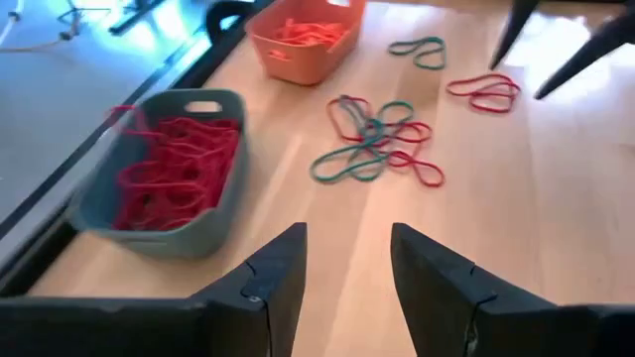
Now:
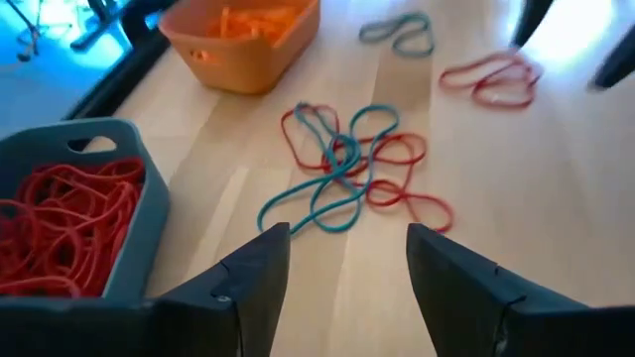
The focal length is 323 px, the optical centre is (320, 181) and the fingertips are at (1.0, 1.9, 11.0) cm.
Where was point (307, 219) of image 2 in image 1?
[345, 170]
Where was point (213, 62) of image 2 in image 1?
[282, 60]
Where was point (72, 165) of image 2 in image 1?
[190, 118]
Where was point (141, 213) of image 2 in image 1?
[241, 151]
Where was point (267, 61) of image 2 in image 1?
[322, 63]
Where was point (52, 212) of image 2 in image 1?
[181, 146]
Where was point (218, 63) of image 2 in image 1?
[286, 61]
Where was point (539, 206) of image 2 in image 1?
[504, 178]
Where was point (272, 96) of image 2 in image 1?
[320, 88]
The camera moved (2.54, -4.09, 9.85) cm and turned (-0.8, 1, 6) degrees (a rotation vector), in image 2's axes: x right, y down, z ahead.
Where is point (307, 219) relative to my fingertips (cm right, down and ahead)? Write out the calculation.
Same point in image 1: (345, 170)
Lens distortion: small
Corrected for the turn = (345, 170) rotated by (0.8, -1, -6) degrees = (338, 163)
Shift in y = 163 - 219 = -56 px
Pixels from centre = 163 - 181 = -18 px
Depth = (focal length * move down - pixels from centre * move ahead) / shift = (323 * (-4.09) - (-18) * 9.85) / (-56) = (-1321.07 - (-177.3)) / (-56) = -1143.77 / (-56) = 20.4 cm
Right of the camera = (x - centre x) * depth / focal length = (307 - 320) * 20.4 / 323 = -0.8 cm
Down from the camera = (y - centre y) * depth / focal length = (219 - 181) * 20.4 / 323 = 2.4 cm
From the fingertips = (right, down, depth) - fingertips = (-0.8, 2.4, 20.4) - (1.0, 1.9, 11.0) = (-1.8, 0.5, 9.4) cm
Between the fingers? no
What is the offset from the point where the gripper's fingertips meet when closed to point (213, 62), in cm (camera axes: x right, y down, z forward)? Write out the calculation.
Same point in image 1: (282, 60)
Lens distortion: small
Corrected for the turn = (282, 60) rotated by (0.8, -1, -6) degrees = (263, 59)
Shift in x = 263 - 213 = 50 px
Pixels from centre = 263 - 320 = -57 px
Depth = (focal length * move right - pixels from centre * move ahead) / shift = (323 * 2.54 - (-57) * 9.85) / 50 = (820.42 - (-561.45)) / 50 = 1381.87 / 50 = 27.6 cm
Right of the camera = (x - centre x) * depth / focal length = (213 - 320) * 27.6 / 323 = -9.1 cm
Down from the camera = (y - centre y) * depth / focal length = (62 - 181) * 27.6 / 323 = -10.2 cm
From the fingertips = (right, down, depth) - fingertips = (-9.1, -10.2, 27.6) - (1.0, 1.9, 11.0) = (-10.1, -12.1, 16.6) cm
Between the fingers? no
